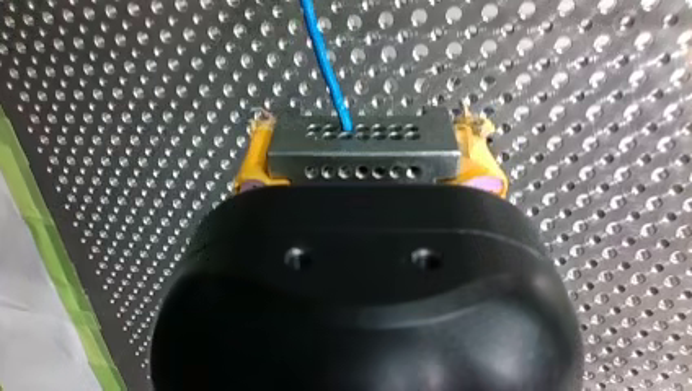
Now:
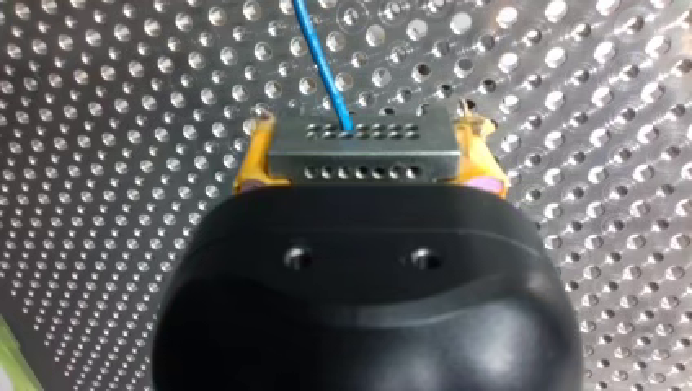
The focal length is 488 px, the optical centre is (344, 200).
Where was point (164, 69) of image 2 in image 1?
hidden
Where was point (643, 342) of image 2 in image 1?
[642, 335]
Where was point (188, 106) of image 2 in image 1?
hidden
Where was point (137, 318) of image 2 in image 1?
hidden
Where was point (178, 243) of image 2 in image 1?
hidden
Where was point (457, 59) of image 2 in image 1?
hidden
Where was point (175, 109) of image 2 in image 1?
hidden
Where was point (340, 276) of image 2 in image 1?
on the gripper
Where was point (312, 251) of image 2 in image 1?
on the gripper
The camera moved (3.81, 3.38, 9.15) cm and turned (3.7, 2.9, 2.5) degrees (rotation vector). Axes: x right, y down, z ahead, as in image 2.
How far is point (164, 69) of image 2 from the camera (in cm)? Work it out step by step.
In image 1: hidden, so can't triangulate
Estimated depth ≈ 27.7 cm
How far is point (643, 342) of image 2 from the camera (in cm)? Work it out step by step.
In image 1: (642, 335)
Lens distortion: small
With the camera's turn undone = (642, 335) rotated by (-3.7, -2.9, -2.5) degrees = (620, 352)
Shift in x = 620 − 643 = -23 px
Pixels from centre = 620 − 344 = 276 px
Depth = (focal length × move right − pixels from centre × move ahead) ÷ shift = (488 × 3.81 − 276 × 9.15) ÷ (-23) = (1859.28 − 2525.4) ÷ (-23) = -666.12 ÷ (-23) = 29.0 cm
